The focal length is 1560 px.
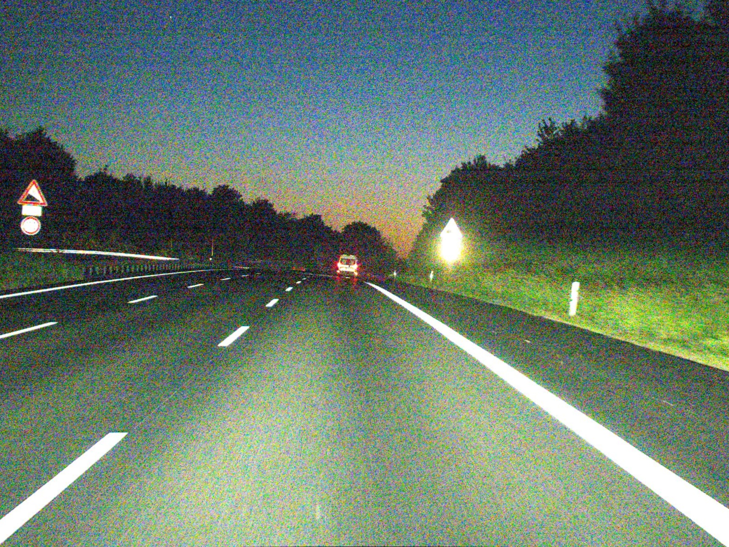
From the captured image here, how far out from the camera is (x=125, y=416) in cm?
1405

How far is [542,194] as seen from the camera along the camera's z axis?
7031cm

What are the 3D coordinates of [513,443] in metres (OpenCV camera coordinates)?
(1.18, 1.34, 12.36)

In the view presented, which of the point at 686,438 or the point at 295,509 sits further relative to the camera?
the point at 686,438

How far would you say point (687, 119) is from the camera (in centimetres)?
5091

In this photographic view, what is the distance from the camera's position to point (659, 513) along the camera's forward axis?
30.4 feet

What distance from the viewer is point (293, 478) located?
1038 centimetres

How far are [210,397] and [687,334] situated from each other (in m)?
13.0

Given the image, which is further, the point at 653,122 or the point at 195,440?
the point at 653,122

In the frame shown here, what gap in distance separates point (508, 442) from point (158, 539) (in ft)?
15.5

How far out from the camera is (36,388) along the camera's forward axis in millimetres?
16433

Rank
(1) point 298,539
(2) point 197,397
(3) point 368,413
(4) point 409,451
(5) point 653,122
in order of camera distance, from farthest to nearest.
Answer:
1. (5) point 653,122
2. (2) point 197,397
3. (3) point 368,413
4. (4) point 409,451
5. (1) point 298,539

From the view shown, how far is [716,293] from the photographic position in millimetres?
31351

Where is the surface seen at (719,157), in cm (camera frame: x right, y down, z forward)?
(837, -272, 3682)

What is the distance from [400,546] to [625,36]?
186ft

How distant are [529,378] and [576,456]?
23.0 feet

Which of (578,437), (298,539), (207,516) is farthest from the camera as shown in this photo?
(578,437)

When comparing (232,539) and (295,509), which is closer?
(232,539)

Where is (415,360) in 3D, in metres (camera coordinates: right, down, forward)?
(0.70, 1.19, 21.33)

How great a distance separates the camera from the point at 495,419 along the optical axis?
1413 cm

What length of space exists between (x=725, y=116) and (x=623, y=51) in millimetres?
21548

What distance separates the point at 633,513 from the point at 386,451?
3.05m

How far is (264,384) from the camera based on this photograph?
56.9 ft
